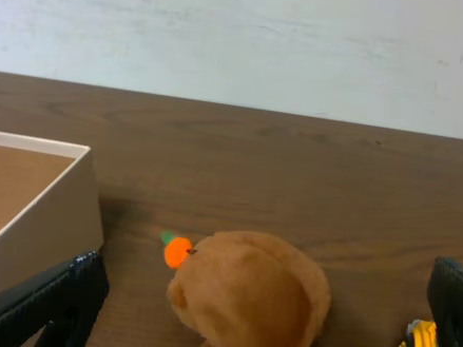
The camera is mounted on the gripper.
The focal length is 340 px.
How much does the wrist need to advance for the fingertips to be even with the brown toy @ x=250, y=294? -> approx. 7.3 cm
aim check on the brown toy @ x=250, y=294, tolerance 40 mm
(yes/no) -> no
